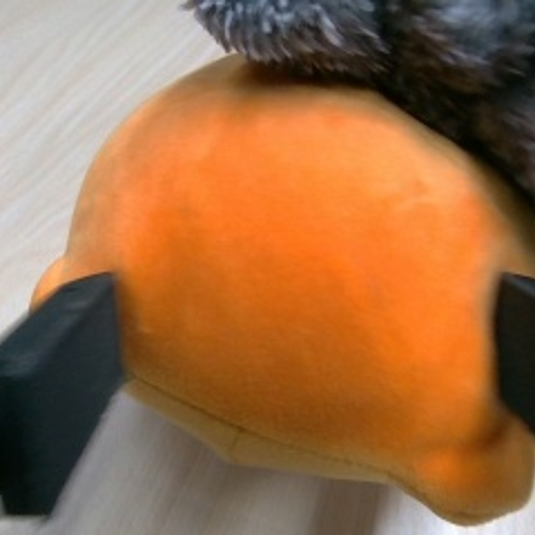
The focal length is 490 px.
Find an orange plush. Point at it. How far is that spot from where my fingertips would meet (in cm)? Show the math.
Where the fingertips would meet: pixel (302, 299), depth ≈ 11.4 cm
Orange plush: pixel (304, 235), depth ≈ 7.8 cm
Forward = object depth − fingertip depth = 7.8 − 11.4 = -3.6 cm
Right of the fingertips ≈ -0.3 cm
Down from the fingertips ≈ -1.3 cm
Straight-line distance = √(forward² + right² + down²) = √((-3.6)² + (-0.3)² + (-1.3)²) = 3.8 cm
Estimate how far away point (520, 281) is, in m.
0.082
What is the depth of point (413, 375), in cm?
7.8
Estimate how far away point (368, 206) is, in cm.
7.8
